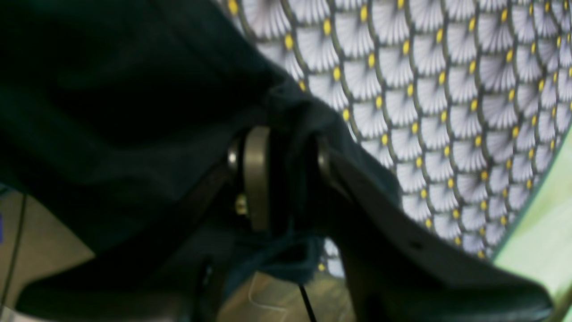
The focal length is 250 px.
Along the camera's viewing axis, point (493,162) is 22.0 cm out.
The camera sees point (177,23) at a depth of 13.5 cm.
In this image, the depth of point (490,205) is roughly 23.7 cm.
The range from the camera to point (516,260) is 27.3 cm.
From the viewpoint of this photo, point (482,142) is 21.2 cm away.
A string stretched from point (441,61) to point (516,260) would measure 25.3 cm.
